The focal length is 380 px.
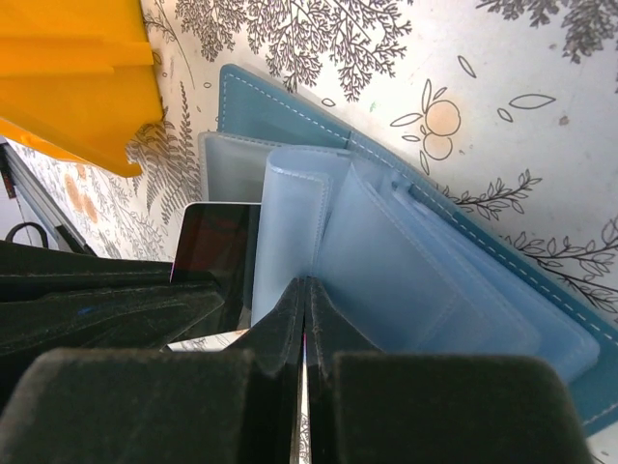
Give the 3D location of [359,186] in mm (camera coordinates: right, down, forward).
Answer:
(16, -16, 120)

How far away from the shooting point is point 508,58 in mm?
89

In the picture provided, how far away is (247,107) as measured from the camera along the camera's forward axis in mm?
150

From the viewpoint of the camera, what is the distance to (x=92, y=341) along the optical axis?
0.12 m

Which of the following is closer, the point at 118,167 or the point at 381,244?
the point at 381,244

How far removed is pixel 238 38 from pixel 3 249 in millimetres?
109

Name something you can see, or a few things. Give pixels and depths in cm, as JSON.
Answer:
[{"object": "black card", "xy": [217, 249], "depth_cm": 14.0}]

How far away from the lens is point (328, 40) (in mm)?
120

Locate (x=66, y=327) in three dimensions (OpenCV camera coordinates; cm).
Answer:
(-7.0, 2.6, 10.8)

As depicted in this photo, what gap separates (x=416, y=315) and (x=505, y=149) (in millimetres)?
52

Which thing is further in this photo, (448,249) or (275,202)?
(275,202)

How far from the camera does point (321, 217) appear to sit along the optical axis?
5.17 inches

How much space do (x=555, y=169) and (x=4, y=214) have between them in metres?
0.77

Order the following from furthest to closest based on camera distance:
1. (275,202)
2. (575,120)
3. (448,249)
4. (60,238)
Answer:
1. (60,238)
2. (275,202)
3. (448,249)
4. (575,120)

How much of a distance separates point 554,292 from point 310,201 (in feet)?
0.25

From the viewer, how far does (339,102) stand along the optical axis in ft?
0.41

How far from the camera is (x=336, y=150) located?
0.412 feet

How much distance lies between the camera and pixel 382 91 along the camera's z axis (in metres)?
0.11
